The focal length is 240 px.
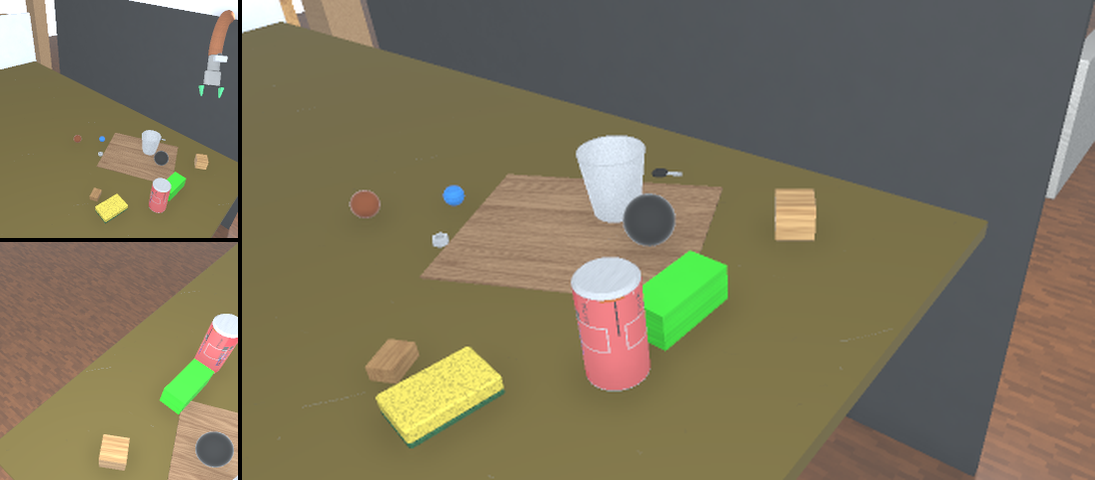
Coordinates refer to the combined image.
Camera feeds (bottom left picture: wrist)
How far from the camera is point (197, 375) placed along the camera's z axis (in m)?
0.513

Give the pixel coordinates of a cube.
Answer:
(113, 452)

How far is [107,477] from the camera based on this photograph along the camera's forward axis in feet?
1.318

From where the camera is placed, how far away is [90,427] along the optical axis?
0.468m

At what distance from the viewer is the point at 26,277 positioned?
2.087m

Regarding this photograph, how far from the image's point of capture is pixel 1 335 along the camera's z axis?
5.502 feet

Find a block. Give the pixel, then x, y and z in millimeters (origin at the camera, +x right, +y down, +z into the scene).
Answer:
[186, 385], at (140, 59, 493)

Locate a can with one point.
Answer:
[220, 341]

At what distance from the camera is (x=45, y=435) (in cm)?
45.1

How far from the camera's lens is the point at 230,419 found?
49.5cm

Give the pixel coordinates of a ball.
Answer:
(214, 449)
